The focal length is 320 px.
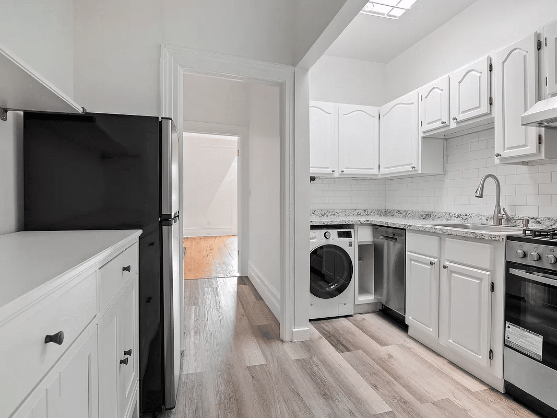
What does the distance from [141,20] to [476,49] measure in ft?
8.77

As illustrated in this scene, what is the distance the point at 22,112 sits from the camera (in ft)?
5.10

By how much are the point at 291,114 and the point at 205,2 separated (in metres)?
0.99

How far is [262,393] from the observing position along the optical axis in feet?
6.17

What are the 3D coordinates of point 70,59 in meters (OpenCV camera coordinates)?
(-1.29, -0.93, 2.03)

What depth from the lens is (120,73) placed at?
6.97 ft

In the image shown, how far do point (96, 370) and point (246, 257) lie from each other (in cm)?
380

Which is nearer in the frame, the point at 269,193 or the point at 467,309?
the point at 467,309

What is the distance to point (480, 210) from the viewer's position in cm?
267

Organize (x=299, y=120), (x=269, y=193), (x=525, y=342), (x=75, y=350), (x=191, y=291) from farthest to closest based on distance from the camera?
(x=191, y=291) → (x=269, y=193) → (x=299, y=120) → (x=525, y=342) → (x=75, y=350)

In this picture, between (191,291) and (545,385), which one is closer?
(545,385)

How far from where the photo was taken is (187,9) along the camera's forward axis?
7.49 feet

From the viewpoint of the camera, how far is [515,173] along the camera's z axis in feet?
7.84

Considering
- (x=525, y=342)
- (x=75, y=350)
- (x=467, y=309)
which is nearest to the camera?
(x=75, y=350)

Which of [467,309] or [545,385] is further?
[467,309]

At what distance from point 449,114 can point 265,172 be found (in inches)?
71.6

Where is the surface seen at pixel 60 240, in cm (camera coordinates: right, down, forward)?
(-77, 11, 117)

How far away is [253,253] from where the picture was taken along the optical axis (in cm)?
442

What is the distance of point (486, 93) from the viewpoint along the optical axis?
2.27 meters

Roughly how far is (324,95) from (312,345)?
8.72 ft

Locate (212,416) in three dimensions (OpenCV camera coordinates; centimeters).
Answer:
(-34, 107, 168)

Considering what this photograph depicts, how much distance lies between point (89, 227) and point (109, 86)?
3.57 ft

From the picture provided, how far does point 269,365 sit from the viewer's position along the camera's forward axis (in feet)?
7.18
